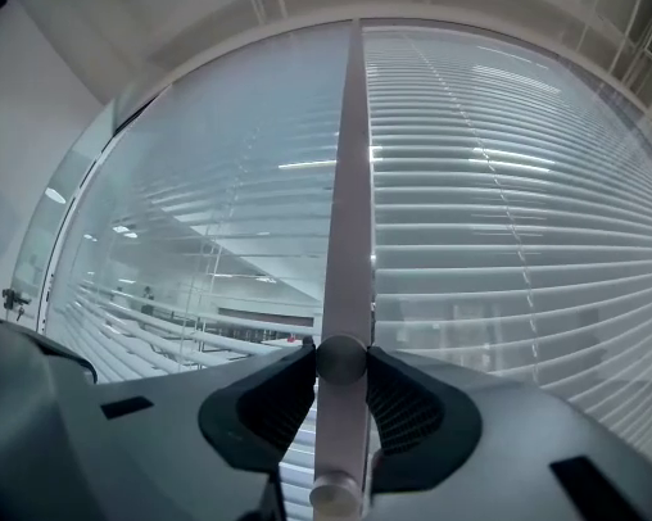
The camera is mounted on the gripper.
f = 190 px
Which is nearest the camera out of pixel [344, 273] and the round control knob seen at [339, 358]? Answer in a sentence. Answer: Of pixel [344, 273] and the round control knob seen at [339, 358], the camera is closer to the round control knob seen at [339, 358].
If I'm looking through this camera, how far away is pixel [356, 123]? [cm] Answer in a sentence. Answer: The camera sees pixel [356, 123] at a depth of 17.4 cm.
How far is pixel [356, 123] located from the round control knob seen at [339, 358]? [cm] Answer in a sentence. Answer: Measured in 3D, the distance from pixel [356, 123] to the round control knob seen at [339, 358] is 21.4 cm.
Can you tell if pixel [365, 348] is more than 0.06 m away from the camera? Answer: Yes.
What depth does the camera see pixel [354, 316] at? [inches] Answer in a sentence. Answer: From the lens, pixel [354, 316] is about 4.8 in away.
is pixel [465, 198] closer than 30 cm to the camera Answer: Yes.
